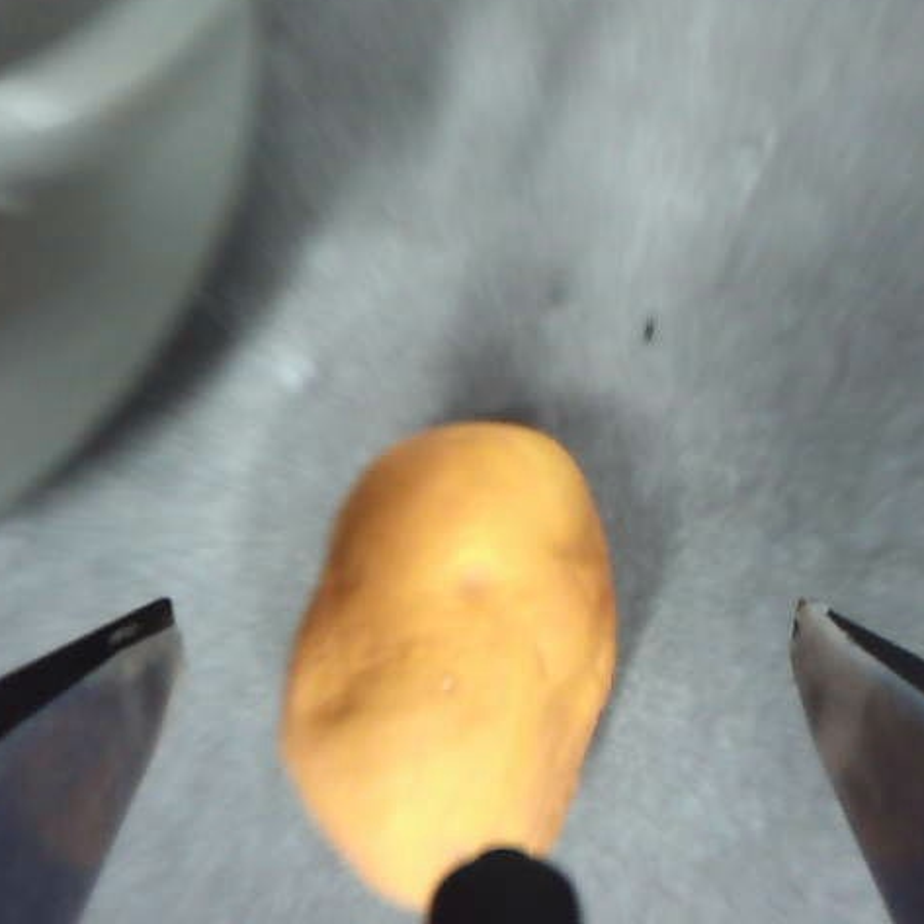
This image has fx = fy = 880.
From the wrist cam's point of view, where is the potato located at (x=458, y=641) relative to the gripper's aim, horizontally and vertically?
0.2 inches to the left, then 0.3 inches down.
